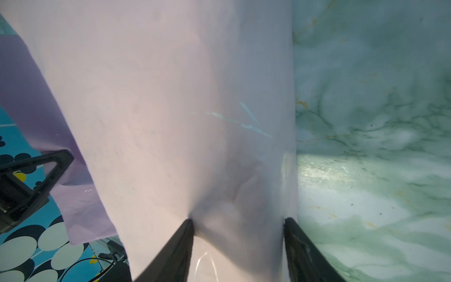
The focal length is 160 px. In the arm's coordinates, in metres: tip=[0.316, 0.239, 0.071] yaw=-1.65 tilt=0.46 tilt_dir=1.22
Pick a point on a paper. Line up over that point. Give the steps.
Paper: pixel (134, 51)
Spot straight below the gripper: (264, 173)
Gap right in the picture ≈ -0.036 m
Gap up in the picture ≈ 0.088 m
Picture right, in the arm's axes = (cos(yaw), sin(yaw)) = (cos(-1.65), sin(-1.65)) = (-0.079, -0.997)
Picture up, in the arm's axes = (-sin(yaw), cos(yaw)) = (0.997, -0.079)
Move = gap right · picture right + gap up · picture up = -0.036 · (-0.079, -0.997) + 0.088 · (0.997, -0.079) = (0.091, 0.029) m
Target = tip + move = (0.316, 0.239) + (0.091, 0.029) = (0.407, 0.268) m
Distance to move = √(0.091² + 0.029²) = 0.096 m
Lined up already (within 0.02 m)? 0.096 ≥ 0.02, so no
